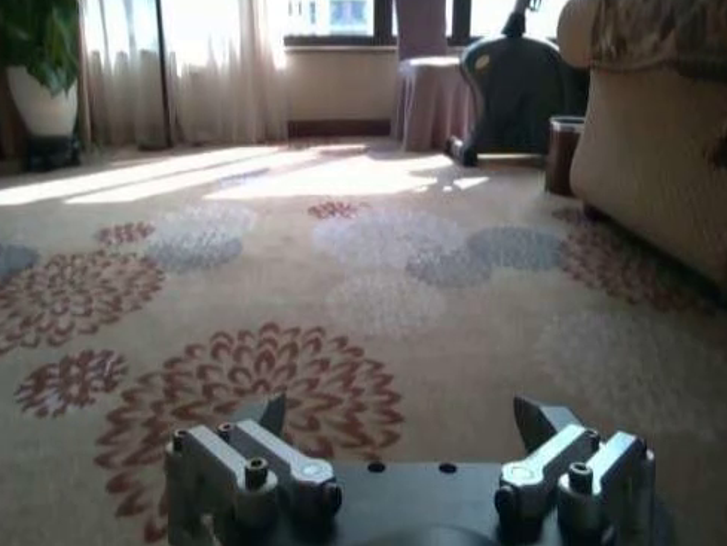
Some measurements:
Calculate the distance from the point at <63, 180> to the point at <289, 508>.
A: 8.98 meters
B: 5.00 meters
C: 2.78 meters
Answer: C
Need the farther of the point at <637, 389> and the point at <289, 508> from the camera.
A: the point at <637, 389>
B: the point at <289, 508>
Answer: A
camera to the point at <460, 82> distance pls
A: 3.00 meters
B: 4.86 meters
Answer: A
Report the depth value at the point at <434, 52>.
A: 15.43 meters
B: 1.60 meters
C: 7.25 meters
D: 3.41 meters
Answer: D
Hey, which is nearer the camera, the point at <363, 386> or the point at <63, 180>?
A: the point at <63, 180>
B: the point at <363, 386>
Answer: B
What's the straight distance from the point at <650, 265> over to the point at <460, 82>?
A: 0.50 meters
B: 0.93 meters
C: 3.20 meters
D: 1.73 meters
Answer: D
